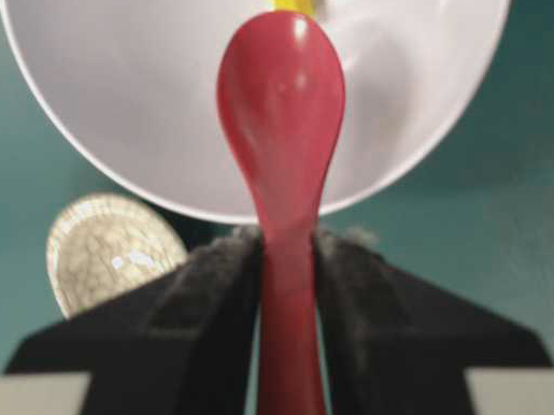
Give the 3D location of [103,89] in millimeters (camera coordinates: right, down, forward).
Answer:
(-59, -40, 242)

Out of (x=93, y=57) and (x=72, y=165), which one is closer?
(x=93, y=57)

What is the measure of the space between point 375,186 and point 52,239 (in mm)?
142

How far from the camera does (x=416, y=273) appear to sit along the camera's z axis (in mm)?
279

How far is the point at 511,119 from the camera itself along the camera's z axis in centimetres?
24.9

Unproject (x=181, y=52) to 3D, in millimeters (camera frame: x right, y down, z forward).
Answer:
(-35, -58, 261)

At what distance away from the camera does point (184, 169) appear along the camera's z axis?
23.6 centimetres

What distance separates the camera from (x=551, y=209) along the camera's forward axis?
258mm

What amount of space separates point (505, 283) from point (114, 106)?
16.2 cm

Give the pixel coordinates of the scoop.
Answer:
[282, 86]

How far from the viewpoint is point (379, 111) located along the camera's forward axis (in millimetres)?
231

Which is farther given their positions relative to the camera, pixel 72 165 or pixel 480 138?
pixel 72 165

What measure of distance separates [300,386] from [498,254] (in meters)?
0.150

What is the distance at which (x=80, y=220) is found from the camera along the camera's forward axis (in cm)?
28.2

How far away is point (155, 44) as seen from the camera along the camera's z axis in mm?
258

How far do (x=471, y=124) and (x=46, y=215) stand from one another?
184mm

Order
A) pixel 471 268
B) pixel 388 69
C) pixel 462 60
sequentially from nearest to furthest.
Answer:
1. pixel 462 60
2. pixel 388 69
3. pixel 471 268

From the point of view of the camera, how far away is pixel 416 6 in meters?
0.218
